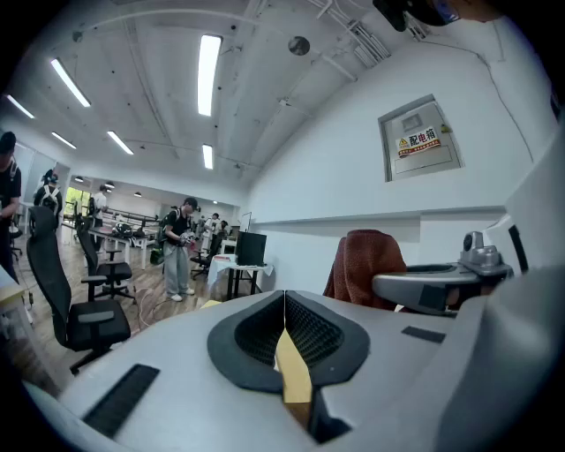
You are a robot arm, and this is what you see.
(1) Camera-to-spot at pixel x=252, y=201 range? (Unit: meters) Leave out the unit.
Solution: 4.00
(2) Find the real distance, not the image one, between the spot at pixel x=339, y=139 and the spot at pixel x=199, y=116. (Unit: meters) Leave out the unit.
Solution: 2.86
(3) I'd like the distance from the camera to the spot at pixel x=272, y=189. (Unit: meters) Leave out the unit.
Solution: 2.60
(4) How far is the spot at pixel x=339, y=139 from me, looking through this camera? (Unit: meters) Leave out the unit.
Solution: 1.17
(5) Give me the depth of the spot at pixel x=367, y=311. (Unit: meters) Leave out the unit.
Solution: 0.06
